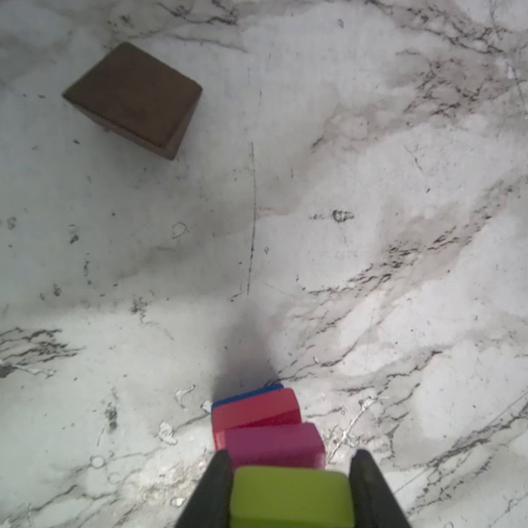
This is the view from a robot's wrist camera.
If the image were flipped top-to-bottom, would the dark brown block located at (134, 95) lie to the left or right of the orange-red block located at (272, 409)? Left
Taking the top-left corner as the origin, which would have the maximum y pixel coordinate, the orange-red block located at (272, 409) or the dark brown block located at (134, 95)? The orange-red block
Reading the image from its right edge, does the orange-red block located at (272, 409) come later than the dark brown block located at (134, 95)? No
